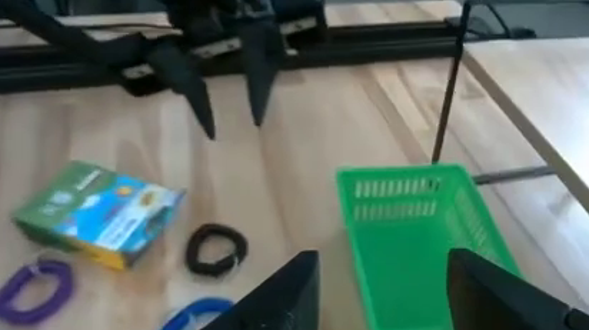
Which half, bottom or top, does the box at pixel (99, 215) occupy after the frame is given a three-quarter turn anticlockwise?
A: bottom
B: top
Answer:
B
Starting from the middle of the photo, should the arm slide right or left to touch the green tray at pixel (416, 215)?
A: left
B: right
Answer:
B
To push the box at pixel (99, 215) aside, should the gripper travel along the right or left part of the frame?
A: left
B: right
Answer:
A
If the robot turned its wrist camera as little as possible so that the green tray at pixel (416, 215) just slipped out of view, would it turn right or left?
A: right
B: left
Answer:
B
